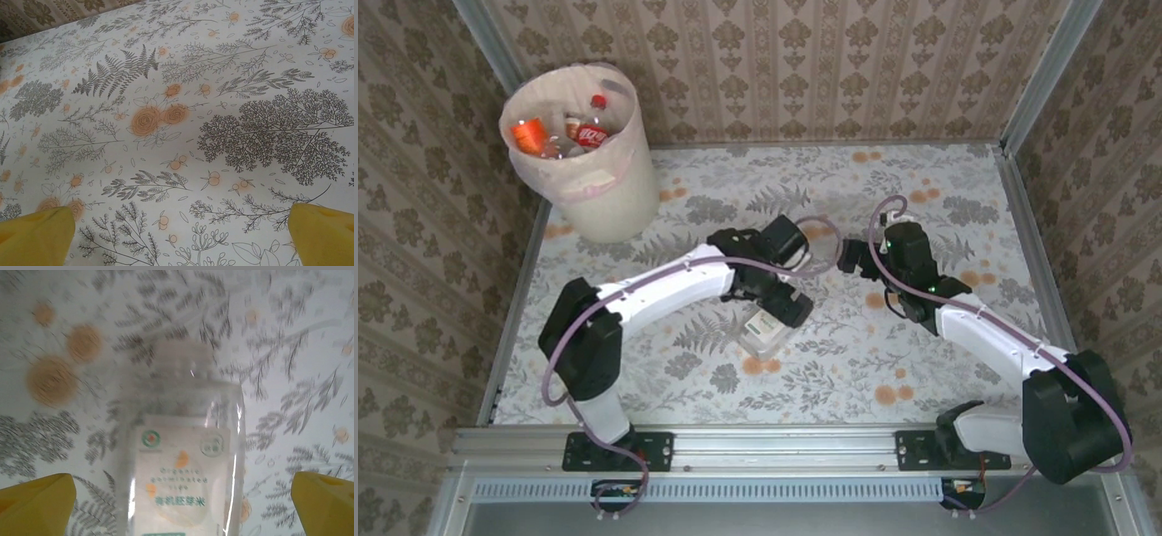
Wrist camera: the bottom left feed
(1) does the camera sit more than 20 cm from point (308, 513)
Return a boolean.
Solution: false
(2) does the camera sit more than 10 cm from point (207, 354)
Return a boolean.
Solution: true
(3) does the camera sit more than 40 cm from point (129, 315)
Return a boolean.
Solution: false
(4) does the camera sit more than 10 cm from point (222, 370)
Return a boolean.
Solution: true
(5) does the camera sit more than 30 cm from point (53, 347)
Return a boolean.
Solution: false
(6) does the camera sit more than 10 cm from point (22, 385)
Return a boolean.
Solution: true
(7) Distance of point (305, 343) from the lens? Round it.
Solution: Around 18 cm.
